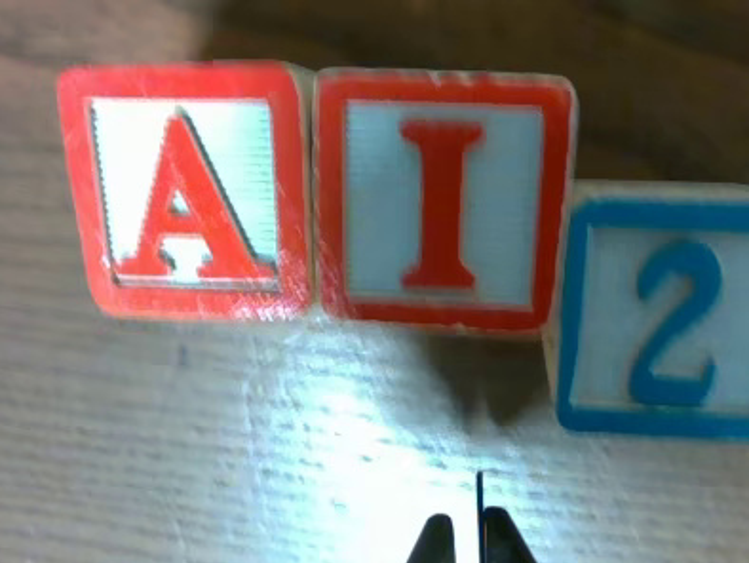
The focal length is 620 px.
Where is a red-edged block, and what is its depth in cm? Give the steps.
Location: (183, 132)
Edge pixels: (182, 65), (188, 318)
Apparent size = sqrt((188 - 182)**2 + (318 - 65)**2) = 253 px
True size ~ 3.0 cm
Depth = focal length * true size / apparent size = 620 * 3.0 / 253 = 7.4 cm
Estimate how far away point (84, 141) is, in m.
0.073
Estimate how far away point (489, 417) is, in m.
0.112
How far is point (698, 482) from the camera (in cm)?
11.2
